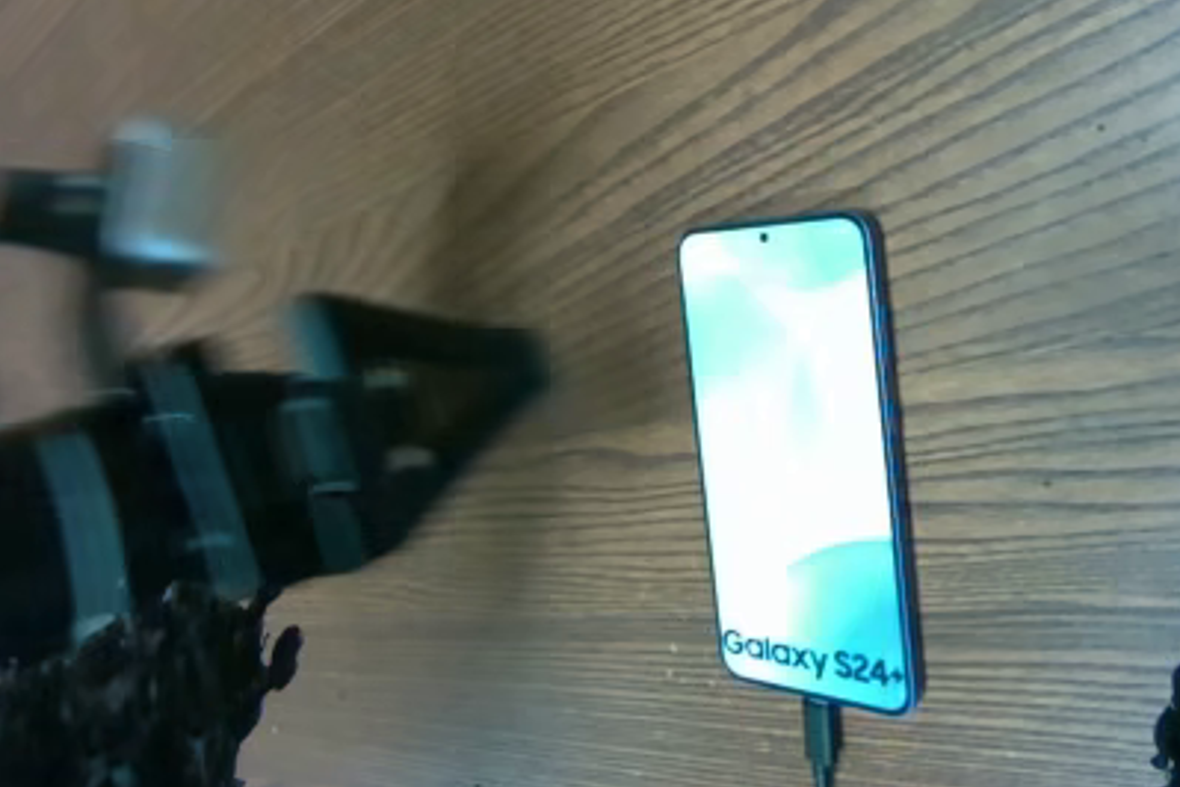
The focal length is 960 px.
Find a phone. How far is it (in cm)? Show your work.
Location: (782, 276)
Endpoints: (776, 221), (825, 698)
Apparent size = sqrt((825 - 776)^2 + (698 - 221)^2) = 480 px
Real size ≈ 15.7 cm
Depth = focal length * real size / apparent size = 960 * 15.7 / 480 = 31.4 cm
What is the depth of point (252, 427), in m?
0.23
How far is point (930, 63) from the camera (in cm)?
28.2
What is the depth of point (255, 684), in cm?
9.5
